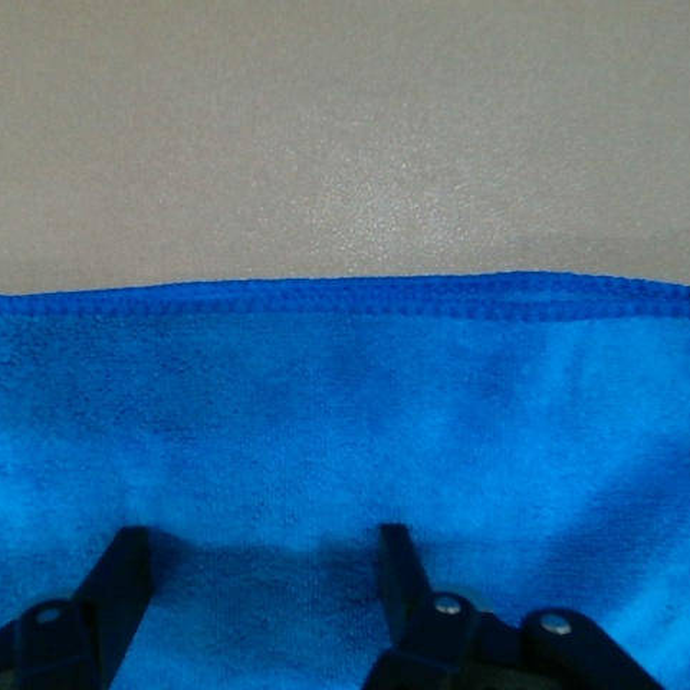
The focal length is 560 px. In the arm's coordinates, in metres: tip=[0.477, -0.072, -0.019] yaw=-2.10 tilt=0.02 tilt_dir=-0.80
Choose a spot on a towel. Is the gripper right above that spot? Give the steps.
Towel: at (551, 424)
Spot straight below the gripper: (264, 549)
Error right in the picture ≈ 0.074 m
Error up in the picture ≈ 0.041 m
Picture right, in the arm's axes = (cos(yaw), sin(yaw)) = (cos(-2.10), sin(-2.10)) = (-0.505, -0.863)
Picture up, in the arm's axes = (-sin(yaw), cos(yaw)) = (0.863, -0.505)
Move = error right · picture right + error up · picture up = 0.074 · (-0.505, -0.863) + 0.041 · (0.863, -0.505) = (-0.002, -0.085) m
New position = tip + move = (0.477, -0.072) + (-0.002, -0.085) = (0.475, -0.157) m
Length of the move = √((-0.002)² + (-0.085)²) = 0.085 m
Lined up (within 0.02 m)? 0.085 ≥ 0.02, so no
